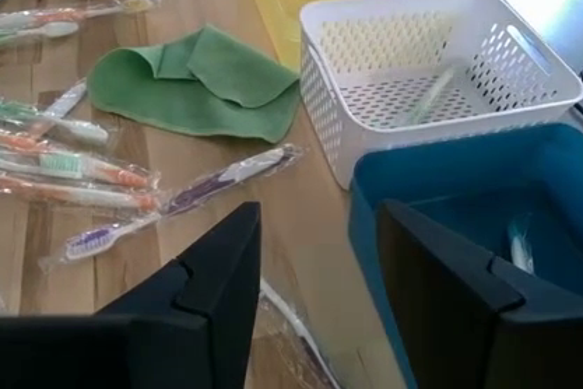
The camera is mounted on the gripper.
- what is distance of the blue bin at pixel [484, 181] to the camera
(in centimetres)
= 35.8
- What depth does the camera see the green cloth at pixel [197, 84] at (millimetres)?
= 411
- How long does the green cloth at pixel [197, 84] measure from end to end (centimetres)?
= 17.3
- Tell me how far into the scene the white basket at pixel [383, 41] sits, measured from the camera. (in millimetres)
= 423
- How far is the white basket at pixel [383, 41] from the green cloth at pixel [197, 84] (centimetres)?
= 17.6
